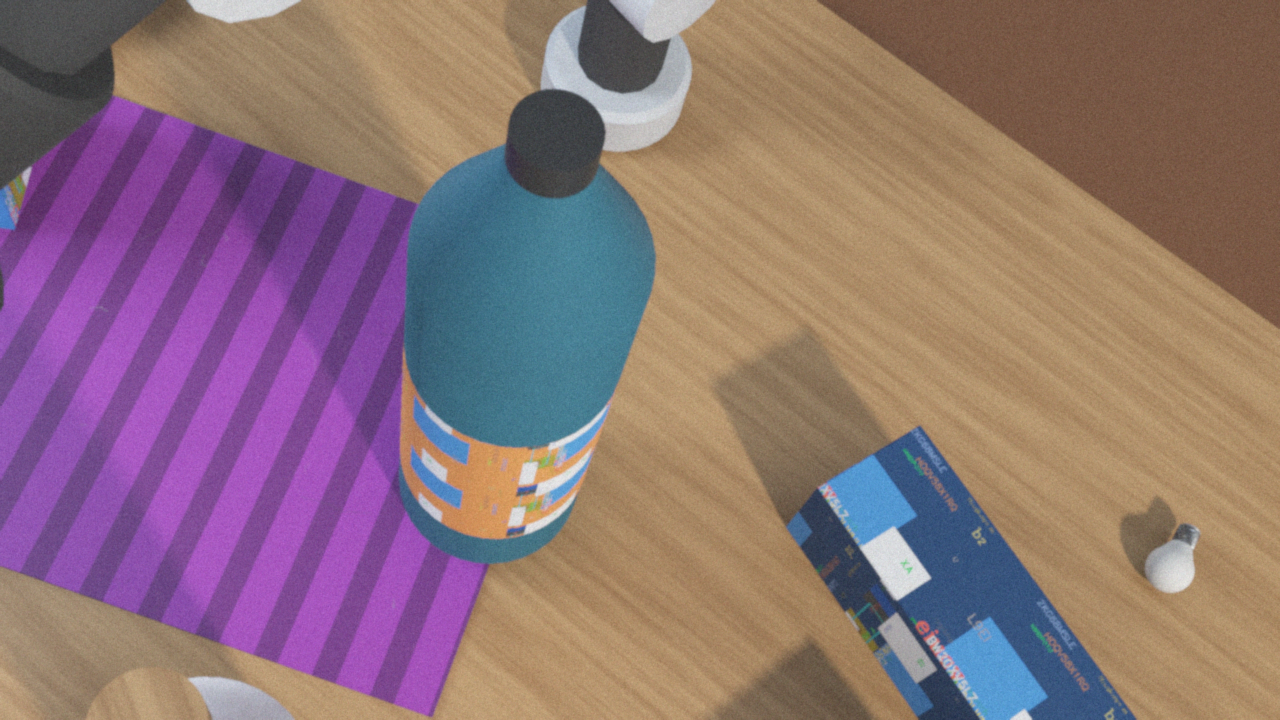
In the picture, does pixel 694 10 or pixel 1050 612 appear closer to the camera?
pixel 1050 612

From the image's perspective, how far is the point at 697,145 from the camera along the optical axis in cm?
83.7

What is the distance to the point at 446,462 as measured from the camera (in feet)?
2.00

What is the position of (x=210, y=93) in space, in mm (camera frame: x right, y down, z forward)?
(-232, -144, 801)

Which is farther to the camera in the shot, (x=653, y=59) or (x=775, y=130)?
(x=775, y=130)

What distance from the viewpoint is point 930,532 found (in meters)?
0.69

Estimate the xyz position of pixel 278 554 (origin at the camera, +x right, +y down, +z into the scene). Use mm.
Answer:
(-170, 92, 700)

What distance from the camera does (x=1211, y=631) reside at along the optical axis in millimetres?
763

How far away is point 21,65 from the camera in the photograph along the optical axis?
0.37m

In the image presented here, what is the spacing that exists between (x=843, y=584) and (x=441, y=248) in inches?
12.33

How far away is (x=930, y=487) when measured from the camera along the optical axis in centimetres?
70.3

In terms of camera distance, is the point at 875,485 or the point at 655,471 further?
the point at 655,471

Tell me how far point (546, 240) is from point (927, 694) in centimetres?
33.8

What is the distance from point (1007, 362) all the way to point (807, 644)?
200 millimetres

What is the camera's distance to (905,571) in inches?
26.91

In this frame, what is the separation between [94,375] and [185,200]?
4.17 inches

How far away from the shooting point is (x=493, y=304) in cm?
49.3
